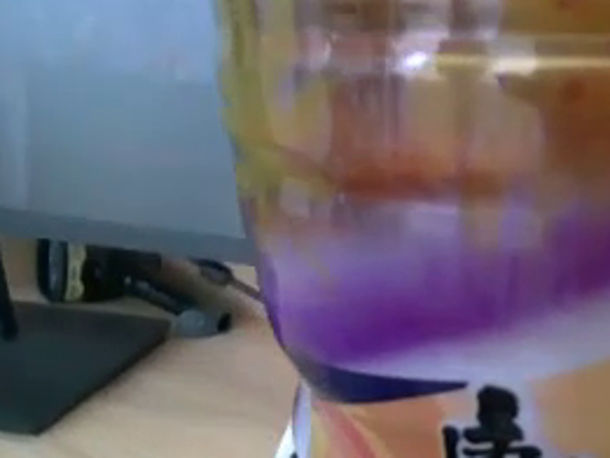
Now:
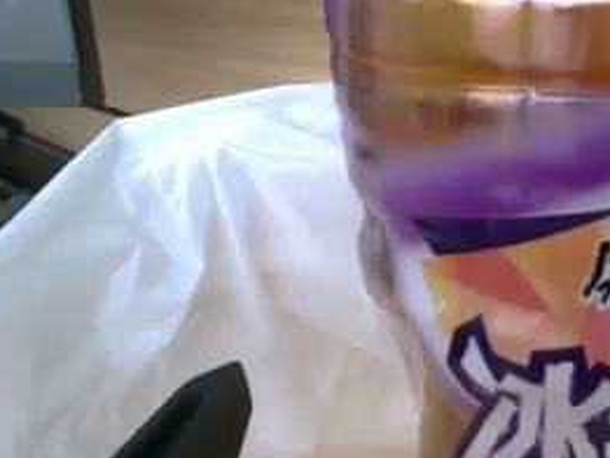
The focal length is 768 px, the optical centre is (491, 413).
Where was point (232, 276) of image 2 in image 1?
hidden
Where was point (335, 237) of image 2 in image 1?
hidden
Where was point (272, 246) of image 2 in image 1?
hidden
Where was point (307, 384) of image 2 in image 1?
hidden
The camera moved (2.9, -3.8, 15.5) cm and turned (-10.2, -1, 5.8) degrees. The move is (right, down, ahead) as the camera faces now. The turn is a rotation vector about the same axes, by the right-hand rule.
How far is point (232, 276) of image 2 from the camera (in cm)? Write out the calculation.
Match in image 1: hidden, so can't triangulate
Depth by eye ≈ 17.0 cm
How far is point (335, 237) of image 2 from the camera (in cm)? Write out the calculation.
Match in image 1: hidden, so can't triangulate
Depth by eye ≈ 17.1 cm
